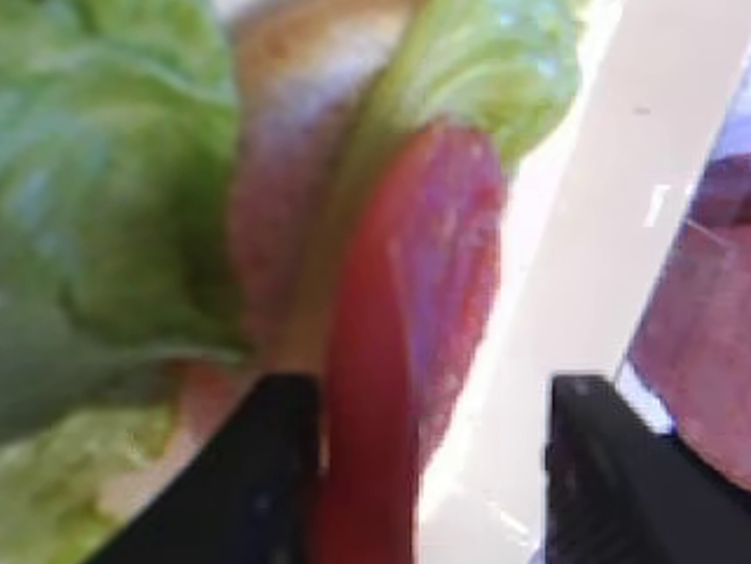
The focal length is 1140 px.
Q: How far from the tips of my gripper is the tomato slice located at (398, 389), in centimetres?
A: 1.4 cm
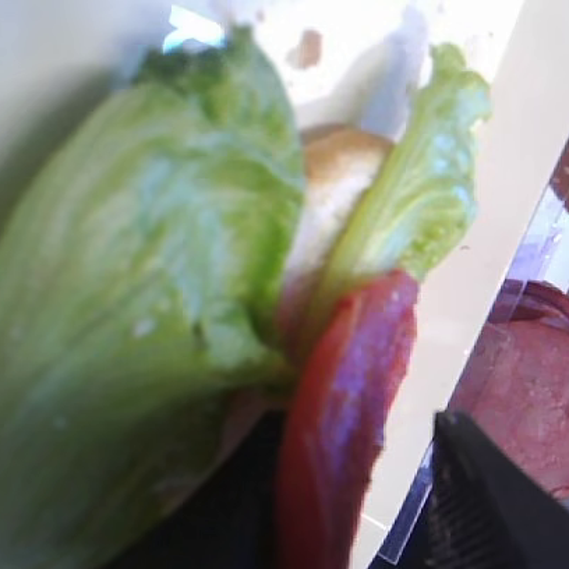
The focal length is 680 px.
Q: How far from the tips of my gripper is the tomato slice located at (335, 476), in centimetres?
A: 2.3 cm
